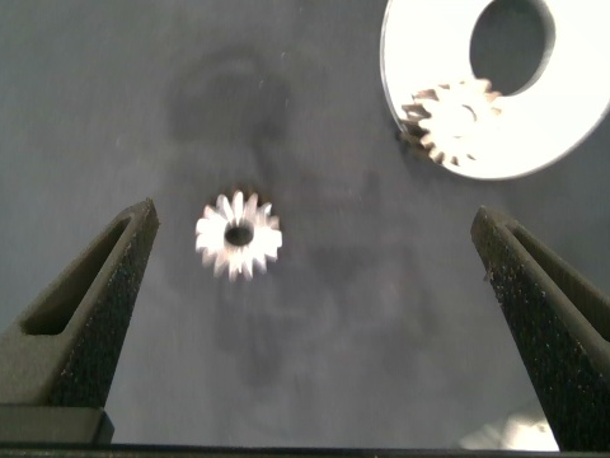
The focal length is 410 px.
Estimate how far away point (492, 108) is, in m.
0.19
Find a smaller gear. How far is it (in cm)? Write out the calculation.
Location: (237, 227)
Endpoints: (202, 254), (272, 216)
Span in the image = sqrt((272 - 202)^2 + (254 - 216)^2) = 80 px
Real span ≈ 4.0 cm
Depth = focal length * real span / span in the image = 410 * 4.0 / 80 = 20.5 cm
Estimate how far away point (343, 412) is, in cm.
27.7
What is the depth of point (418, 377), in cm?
27.6
